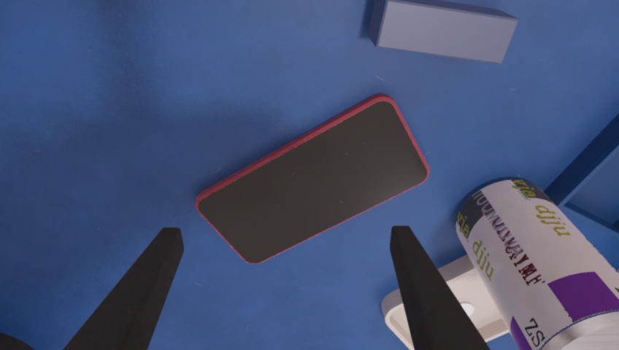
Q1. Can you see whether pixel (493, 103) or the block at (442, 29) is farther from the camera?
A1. pixel (493, 103)

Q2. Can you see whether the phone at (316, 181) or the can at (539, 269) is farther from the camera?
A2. phone

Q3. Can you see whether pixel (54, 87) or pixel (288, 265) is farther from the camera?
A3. pixel (288, 265)

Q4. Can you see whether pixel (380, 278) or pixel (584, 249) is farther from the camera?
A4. pixel (380, 278)

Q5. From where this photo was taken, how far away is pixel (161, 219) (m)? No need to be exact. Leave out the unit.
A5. 0.30

